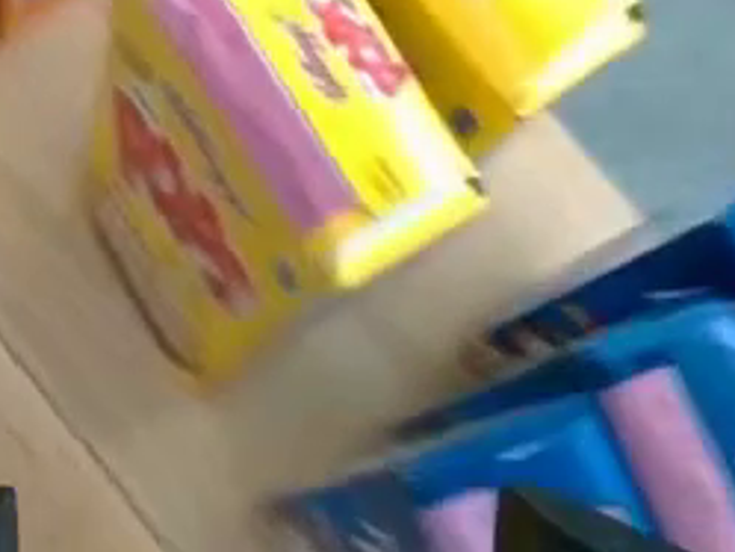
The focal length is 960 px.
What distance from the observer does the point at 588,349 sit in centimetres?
19.9

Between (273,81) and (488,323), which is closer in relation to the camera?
(273,81)

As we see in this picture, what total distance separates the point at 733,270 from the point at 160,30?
125 mm

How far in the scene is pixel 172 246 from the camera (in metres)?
0.233

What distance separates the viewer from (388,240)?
180 mm

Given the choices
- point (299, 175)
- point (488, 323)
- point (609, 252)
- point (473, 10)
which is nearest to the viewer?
point (299, 175)

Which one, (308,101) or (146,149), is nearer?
(308,101)

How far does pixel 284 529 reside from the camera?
0.896ft

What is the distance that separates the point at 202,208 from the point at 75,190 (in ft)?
0.325

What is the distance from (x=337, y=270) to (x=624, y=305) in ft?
0.304

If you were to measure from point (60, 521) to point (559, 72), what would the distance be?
0.295 meters

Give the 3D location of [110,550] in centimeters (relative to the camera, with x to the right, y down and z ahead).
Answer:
(-11.2, 12.0, 40.0)

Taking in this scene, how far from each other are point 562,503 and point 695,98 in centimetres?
172.8

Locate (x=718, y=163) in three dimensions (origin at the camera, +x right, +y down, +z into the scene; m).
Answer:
(0.552, -0.176, 1.705)

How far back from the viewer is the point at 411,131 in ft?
0.603

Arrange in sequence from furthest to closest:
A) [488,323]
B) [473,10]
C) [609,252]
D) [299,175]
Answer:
[488,323], [609,252], [473,10], [299,175]

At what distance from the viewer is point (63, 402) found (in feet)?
0.887

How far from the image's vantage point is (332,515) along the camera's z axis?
231mm

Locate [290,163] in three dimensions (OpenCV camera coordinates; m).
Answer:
(-0.014, -0.020, 0.177)

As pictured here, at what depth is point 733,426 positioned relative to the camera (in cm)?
19.0

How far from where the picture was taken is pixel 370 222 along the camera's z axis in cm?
17.7

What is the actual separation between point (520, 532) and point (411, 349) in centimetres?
21.0

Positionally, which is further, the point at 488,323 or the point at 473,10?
the point at 488,323
